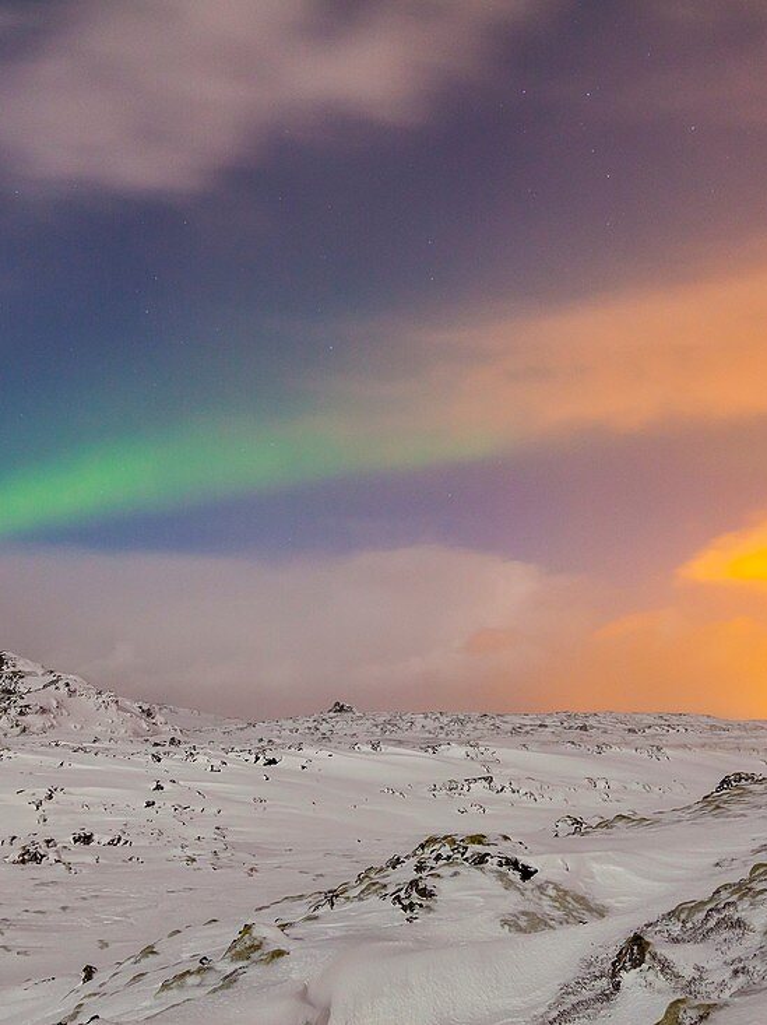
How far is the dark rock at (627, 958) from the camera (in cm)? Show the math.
Edges: (609, 984), (651, 942)
True size ≈ 30.5 cm
Size in the image = √((651 − 609)² + (984 − 942)²) = 59 px
Focal length ≈ 850 px
Depth = focal length × true size ÷ size in the image = 850 × 30.5 ÷ 59 = 439.4 cm
